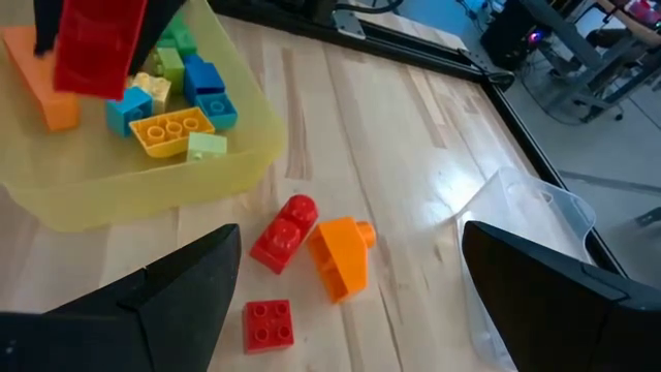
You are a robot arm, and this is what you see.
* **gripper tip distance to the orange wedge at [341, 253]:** 0.176 meters
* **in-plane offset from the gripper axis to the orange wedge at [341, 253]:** left 0.001 meters / down 0.097 meters
